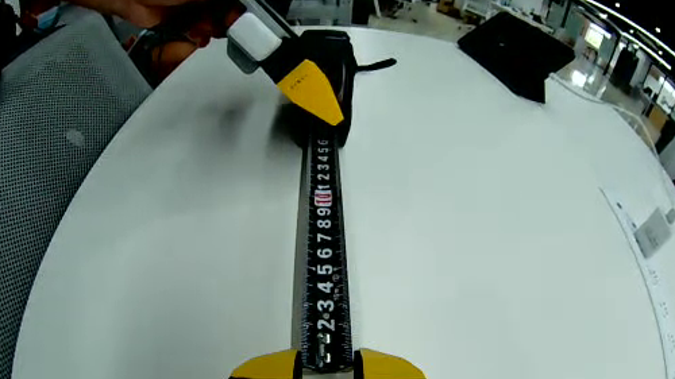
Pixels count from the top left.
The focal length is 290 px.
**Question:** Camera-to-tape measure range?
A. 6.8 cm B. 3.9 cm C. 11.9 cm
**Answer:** C

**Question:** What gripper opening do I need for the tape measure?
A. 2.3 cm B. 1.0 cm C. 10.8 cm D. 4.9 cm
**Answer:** A

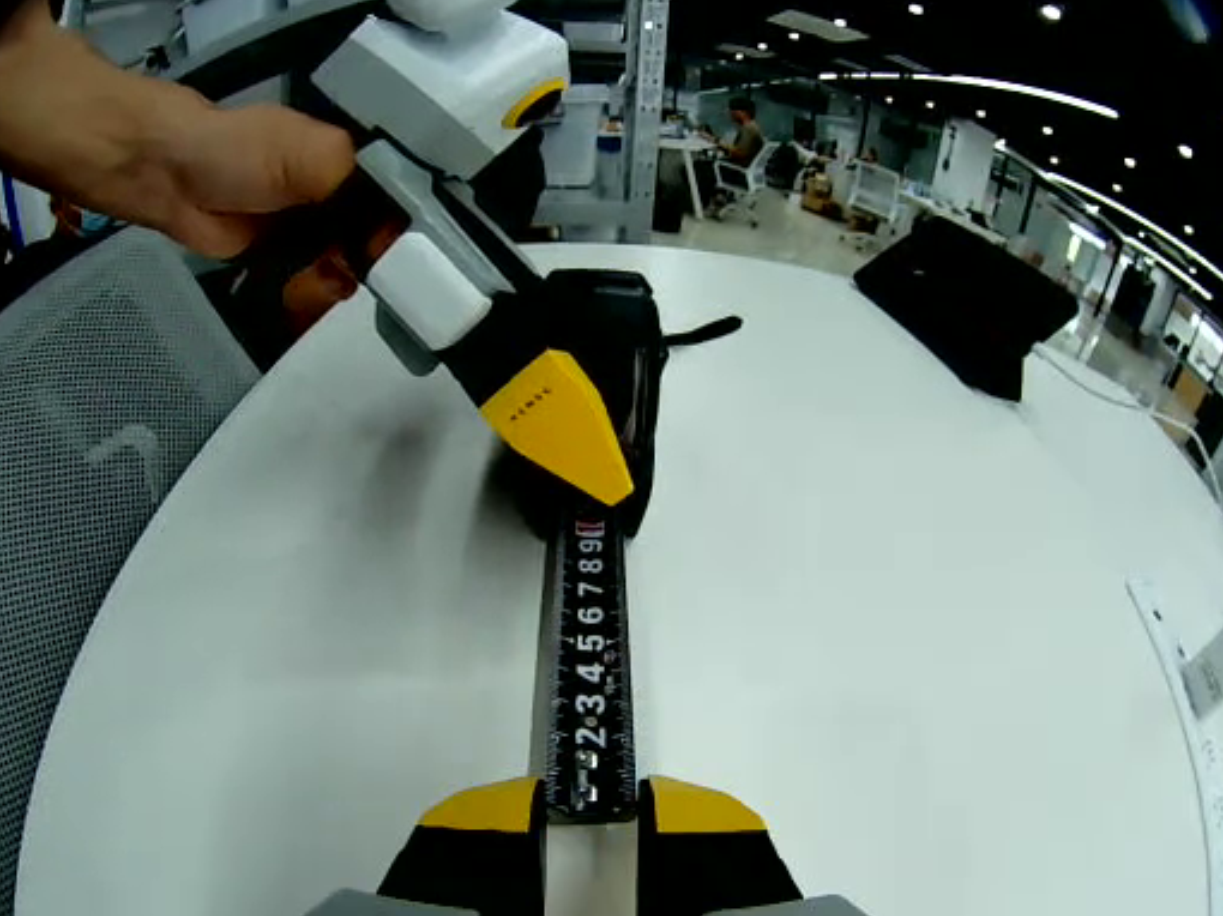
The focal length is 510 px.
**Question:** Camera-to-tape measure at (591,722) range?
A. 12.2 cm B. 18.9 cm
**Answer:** A

